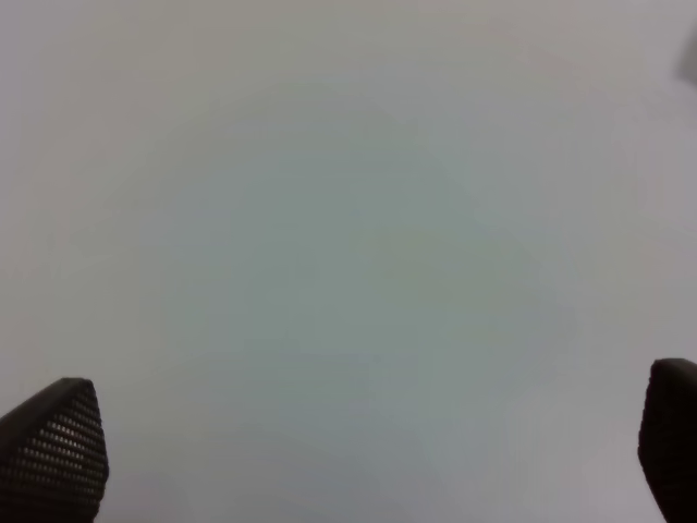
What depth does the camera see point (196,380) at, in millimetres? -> 378mm
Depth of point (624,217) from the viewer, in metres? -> 0.436m
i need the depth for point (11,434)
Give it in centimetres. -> 9.5cm
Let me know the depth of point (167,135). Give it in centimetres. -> 46.8cm
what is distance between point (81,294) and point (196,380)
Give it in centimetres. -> 9.4cm
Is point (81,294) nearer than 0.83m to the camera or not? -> yes
